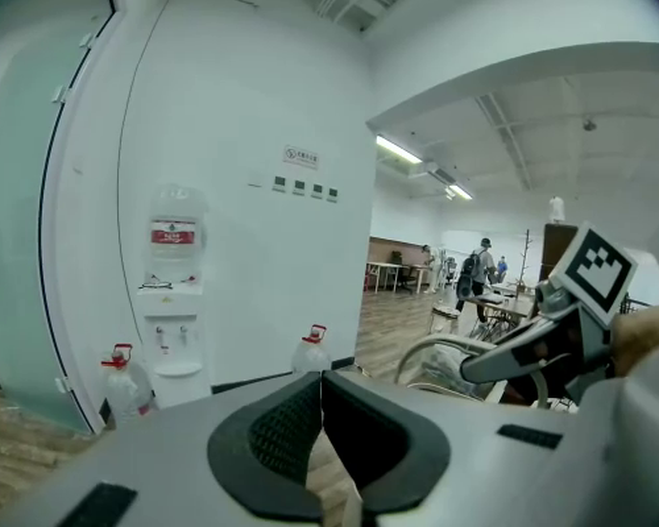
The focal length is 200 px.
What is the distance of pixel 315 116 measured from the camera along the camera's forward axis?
1.20m

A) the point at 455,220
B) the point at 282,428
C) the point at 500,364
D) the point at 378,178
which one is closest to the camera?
the point at 282,428

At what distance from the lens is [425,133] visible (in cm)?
315.8

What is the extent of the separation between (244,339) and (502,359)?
50.33 inches

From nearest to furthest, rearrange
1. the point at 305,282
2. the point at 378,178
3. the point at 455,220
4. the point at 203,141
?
the point at 203,141 → the point at 305,282 → the point at 378,178 → the point at 455,220

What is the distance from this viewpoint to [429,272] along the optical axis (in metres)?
4.93

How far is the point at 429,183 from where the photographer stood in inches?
176.32

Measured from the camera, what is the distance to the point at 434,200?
500.6 cm

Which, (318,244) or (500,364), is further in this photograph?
(318,244)

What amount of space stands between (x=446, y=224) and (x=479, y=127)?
117.56 inches

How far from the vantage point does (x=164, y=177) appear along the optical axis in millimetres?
806

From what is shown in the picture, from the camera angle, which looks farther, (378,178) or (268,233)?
(378,178)

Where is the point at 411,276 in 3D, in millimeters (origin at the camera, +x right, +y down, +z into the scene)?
(2137, 305, 4952)

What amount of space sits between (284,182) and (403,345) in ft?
6.73

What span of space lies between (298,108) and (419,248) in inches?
186.04

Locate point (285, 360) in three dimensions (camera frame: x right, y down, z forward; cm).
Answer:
(-31.6, 69.4, 130.5)

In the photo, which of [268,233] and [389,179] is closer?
[268,233]

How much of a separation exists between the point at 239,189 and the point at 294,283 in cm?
66.6

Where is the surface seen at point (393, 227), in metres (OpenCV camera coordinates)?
(1.491, -0.859, 4.542)

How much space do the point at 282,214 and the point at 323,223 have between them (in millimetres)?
290

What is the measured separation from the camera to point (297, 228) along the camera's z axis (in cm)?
124.0

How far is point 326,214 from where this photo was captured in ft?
4.39

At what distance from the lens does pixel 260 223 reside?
1.11 meters
